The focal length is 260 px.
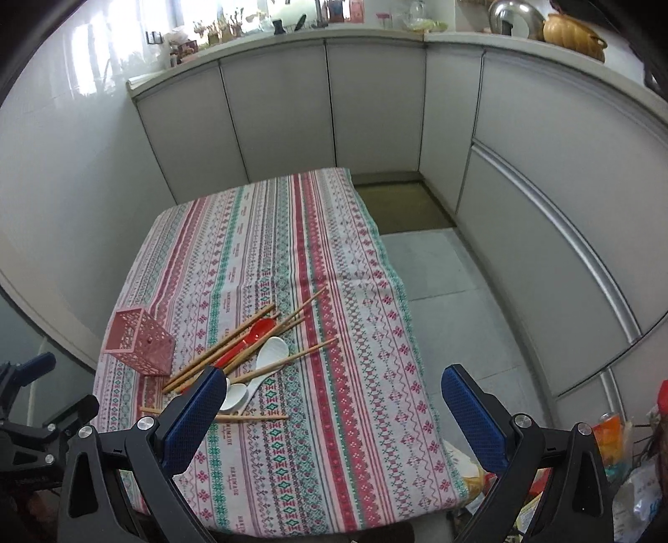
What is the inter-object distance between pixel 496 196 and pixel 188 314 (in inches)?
33.21

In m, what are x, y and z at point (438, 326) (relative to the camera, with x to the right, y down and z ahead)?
(0.307, 0.100, 0.721)

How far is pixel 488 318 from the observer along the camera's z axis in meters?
0.723

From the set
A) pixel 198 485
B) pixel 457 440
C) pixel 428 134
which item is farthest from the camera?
pixel 428 134

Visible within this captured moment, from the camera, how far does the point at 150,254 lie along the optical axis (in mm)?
540

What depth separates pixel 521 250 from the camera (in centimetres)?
56.6

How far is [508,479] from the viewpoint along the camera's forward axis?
43 millimetres

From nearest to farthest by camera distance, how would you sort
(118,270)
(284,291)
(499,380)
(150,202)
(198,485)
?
(198,485) < (284,291) < (499,380) < (118,270) < (150,202)

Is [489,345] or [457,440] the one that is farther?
[489,345]

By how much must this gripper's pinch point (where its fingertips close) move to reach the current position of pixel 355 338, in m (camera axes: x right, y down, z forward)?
(0.028, 0.028, 0.240)

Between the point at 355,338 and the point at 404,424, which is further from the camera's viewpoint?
the point at 355,338

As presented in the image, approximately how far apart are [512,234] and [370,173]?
0.751 meters

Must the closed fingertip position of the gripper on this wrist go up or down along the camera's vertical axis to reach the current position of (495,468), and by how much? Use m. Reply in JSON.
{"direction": "down", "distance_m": 0.021}

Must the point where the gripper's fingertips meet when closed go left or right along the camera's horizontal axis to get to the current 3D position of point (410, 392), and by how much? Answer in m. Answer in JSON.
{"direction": "right", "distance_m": 0.099}

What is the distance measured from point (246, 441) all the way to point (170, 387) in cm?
15.5

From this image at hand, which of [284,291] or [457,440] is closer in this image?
[284,291]

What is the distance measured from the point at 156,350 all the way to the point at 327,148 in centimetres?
101.9

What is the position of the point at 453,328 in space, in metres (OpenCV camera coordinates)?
(0.353, 0.106, 0.712)

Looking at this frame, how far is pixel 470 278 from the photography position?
0.823 m

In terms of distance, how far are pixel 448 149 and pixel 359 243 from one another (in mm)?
675

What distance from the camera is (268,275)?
46.2 centimetres

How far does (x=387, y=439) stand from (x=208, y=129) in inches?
46.51

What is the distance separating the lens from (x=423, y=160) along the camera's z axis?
1.049 metres

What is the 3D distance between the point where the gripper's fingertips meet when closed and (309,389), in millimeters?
225

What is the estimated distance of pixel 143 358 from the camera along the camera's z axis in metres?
0.285

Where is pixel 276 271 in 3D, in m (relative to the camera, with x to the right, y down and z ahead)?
(-0.108, -0.040, 0.464)

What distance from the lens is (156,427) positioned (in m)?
0.063
